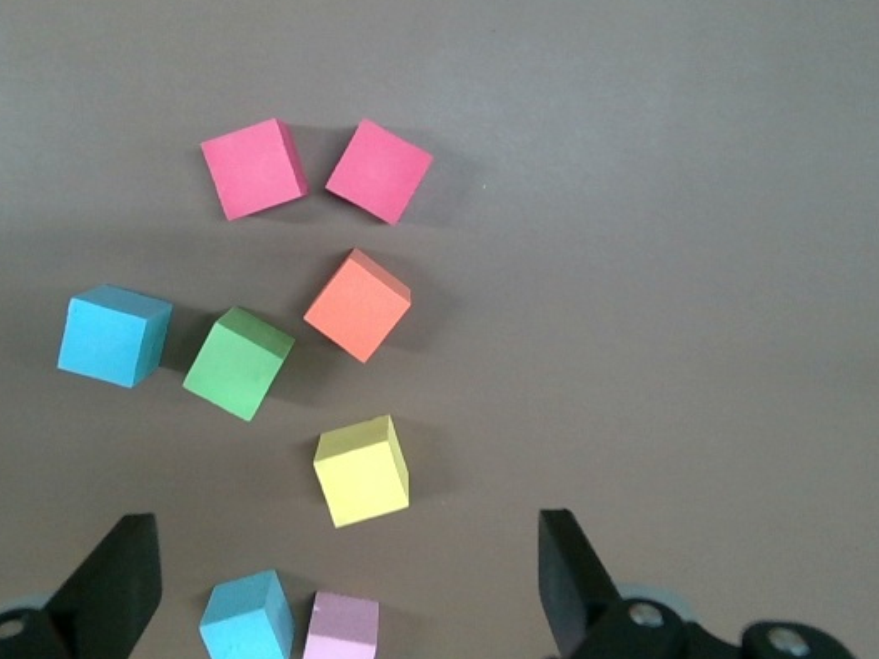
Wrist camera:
Which direction, right or left, is a sideways-moving arm going if it passes over the blue block at pixel [115, 327] before the purple block at pixel [342, 636]?
a: left
b: right
b

From which side of the photo should a sideways-moving cover start so that the blue block at pixel [115, 327] stays visible longer than the purple block at pixel [342, 636], right or left?
a: left
b: right
b

